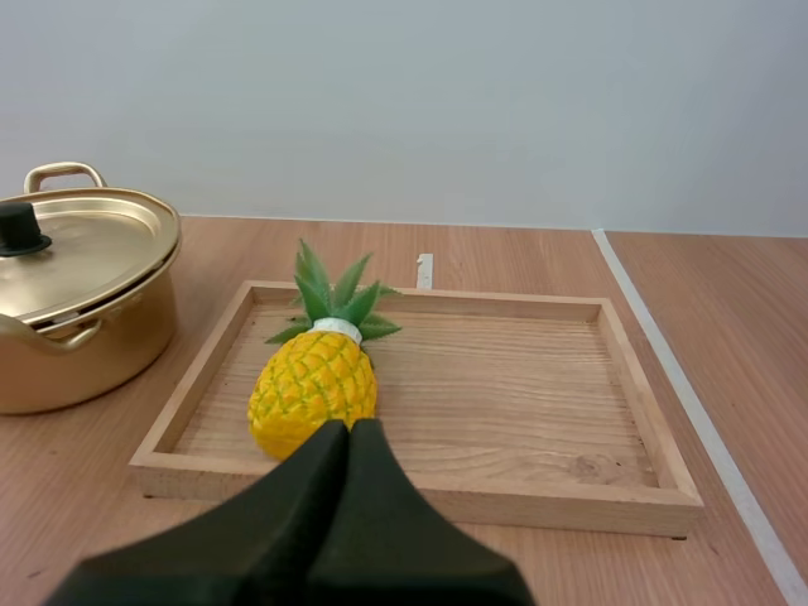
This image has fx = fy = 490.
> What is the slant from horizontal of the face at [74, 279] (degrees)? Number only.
9
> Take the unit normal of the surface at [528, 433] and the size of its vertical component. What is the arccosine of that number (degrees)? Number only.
1
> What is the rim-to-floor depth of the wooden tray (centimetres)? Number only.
1.6
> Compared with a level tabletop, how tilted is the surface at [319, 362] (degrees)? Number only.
11
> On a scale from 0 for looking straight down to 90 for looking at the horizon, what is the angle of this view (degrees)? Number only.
54
